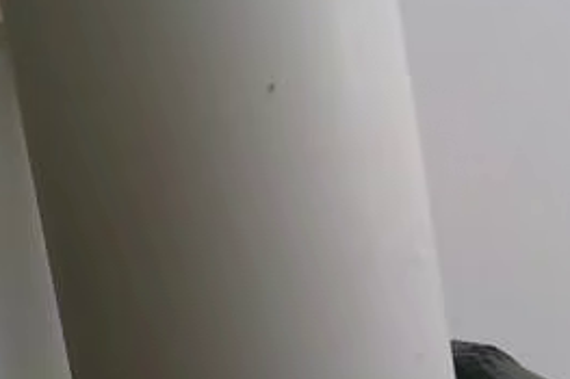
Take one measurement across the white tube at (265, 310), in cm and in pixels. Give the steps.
True size: about 2.9 cm
Endpoints: (68, 345), (438, 280)
Size in the image = sqrt((438 - 68)^2 + (345 - 280)^2) = 376 px
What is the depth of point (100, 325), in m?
0.067
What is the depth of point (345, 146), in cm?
6.3
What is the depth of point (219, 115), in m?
0.061
